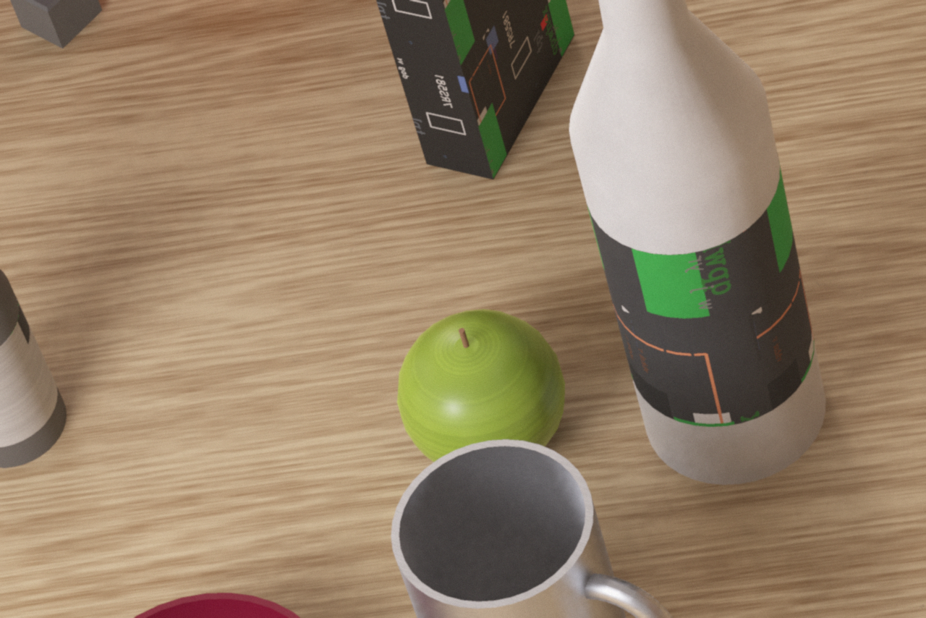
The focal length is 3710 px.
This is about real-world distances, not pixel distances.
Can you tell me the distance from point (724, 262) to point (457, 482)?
133 millimetres

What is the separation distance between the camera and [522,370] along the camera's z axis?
1511 millimetres

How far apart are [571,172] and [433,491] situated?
26.9cm

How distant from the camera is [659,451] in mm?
1536

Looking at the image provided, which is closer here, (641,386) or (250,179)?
(641,386)

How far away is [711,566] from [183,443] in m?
0.24

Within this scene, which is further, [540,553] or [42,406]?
[42,406]

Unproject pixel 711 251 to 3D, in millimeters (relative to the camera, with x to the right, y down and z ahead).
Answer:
(94, -22, 1411)

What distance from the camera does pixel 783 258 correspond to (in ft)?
4.74

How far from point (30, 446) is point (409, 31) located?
242 mm

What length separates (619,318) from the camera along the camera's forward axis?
1.48 meters

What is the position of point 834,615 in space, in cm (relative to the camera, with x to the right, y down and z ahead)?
(14.8, 12.2, 147.5)

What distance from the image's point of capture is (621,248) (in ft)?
4.67

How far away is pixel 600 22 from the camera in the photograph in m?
1.70

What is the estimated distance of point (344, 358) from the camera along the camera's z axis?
1.61m

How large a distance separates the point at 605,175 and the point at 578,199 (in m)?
0.25

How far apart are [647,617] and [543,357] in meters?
0.17

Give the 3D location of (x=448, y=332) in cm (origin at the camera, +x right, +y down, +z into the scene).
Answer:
(-0.6, 1.0, 152.3)

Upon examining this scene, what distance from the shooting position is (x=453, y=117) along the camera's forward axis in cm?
162.9

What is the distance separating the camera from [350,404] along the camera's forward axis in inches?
62.62
